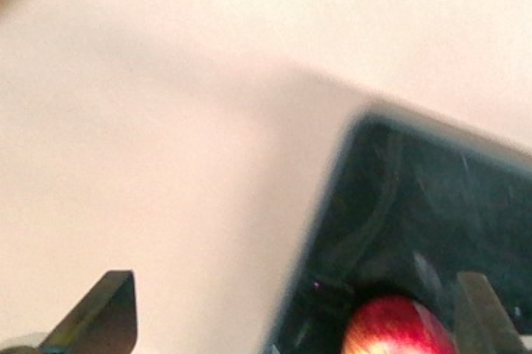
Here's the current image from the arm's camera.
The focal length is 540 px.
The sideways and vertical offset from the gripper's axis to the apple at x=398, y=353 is 5 centimeters right and 11 centimeters down.
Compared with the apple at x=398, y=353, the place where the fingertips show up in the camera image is higher.
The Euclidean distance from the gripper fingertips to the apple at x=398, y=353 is 20 centimeters.
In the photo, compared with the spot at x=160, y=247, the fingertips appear lower.
